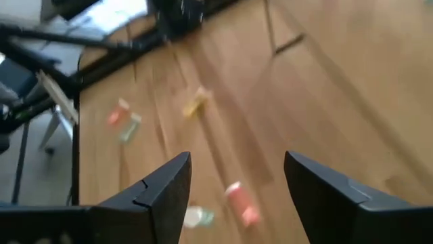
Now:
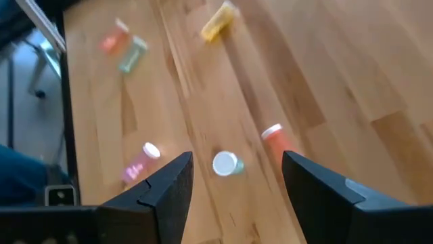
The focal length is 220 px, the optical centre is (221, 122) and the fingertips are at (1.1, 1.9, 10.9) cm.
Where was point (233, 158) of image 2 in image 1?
[203, 211]
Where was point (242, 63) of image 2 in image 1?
[213, 134]
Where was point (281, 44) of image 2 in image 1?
[242, 119]
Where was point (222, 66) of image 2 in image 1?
[198, 136]
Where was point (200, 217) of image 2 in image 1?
out of view
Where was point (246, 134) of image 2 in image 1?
[214, 191]
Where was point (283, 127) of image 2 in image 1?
[242, 184]
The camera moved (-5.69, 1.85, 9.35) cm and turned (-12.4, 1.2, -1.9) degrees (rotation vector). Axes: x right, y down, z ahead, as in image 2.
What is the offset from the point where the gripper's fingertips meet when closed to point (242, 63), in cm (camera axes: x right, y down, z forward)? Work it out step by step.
Same point in image 1: (213, 134)
Lens distortion: small
Corrected for the turn = (213, 134) rotated by (12.4, -1.2, 1.9) degrees = (209, 86)
Parallax in x = 209 - 242 = -33 px
Pixels from centre = 209 - 221 = -12 px
Depth = (focal length * move right - pixels from centre * move ahead) / parallax = (220 * (-5.69) - (-12) * 9.35) / (-33) = (-1251.8 - (-112.2)) / (-33) = -1139.6 / (-33) = 34.5 cm
Right of the camera = (x - centre x) * depth / focal length = (242 - 221) * 34.5 / 220 = 3.3 cm
Down from the camera = (y - centre y) * depth / focal length = (63 - 122) * 34.5 / 220 = -9.3 cm
Offset = (right, down, depth) - fingertips = (3.3, -9.3, 34.5) - (1.1, 1.9, 10.9) = (2.2, -11.2, 23.6) cm
If I closed now, would that point be between the fingertips? no
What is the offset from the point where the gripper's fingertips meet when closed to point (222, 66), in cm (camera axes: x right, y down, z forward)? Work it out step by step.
Same point in image 1: (198, 136)
Lens distortion: small
Corrected for the turn = (198, 136) rotated by (12.4, -1.2, 1.9) degrees = (193, 87)
Parallax in x = 193 - 222 = -29 px
Pixels from centre = 193 - 221 = -28 px
Depth = (focal length * move right - pixels from centre * move ahead) / parallax = (220 * (-5.69) - (-28) * 9.35) / (-29) = (-1251.8 - (-261.8)) / (-29) = -990 / (-29) = 34.1 cm
Right of the camera = (x - centre x) * depth / focal length = (222 - 221) * 34.1 / 220 = 0.2 cm
Down from the camera = (y - centre y) * depth / focal length = (66 - 122) * 34.1 / 220 = -8.7 cm
Offset = (right, down, depth) - fingertips = (0.2, -8.7, 34.1) - (1.1, 1.9, 10.9) = (-0.9, -10.6, 23.2) cm
If I closed now, would that point be between the fingertips? no
